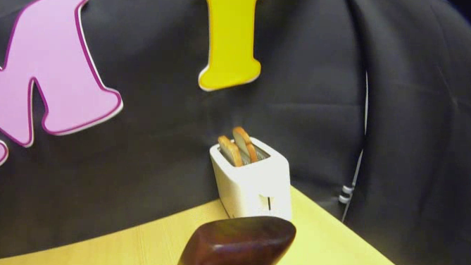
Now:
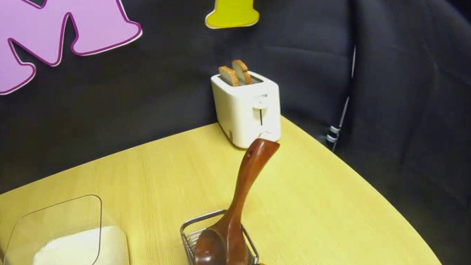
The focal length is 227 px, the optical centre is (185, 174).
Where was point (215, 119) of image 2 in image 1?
[217, 195]
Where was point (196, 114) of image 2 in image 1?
[195, 192]
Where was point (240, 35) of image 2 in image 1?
[240, 92]
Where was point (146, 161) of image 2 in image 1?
[140, 247]
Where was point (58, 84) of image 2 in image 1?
[36, 165]
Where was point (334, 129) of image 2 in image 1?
[346, 189]
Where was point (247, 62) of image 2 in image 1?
[249, 128]
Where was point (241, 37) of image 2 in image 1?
[241, 94]
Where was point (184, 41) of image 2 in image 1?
[176, 107]
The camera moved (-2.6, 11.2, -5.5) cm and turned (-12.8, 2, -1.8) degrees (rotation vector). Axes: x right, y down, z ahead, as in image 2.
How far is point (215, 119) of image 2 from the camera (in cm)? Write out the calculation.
In image 1: (217, 195)
Lens distortion: too large to triangulate
Depth by eye ≈ 66.8 cm
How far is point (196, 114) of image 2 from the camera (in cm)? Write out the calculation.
In image 1: (195, 192)
Lens distortion: too large to triangulate
Depth by eye ≈ 63.4 cm
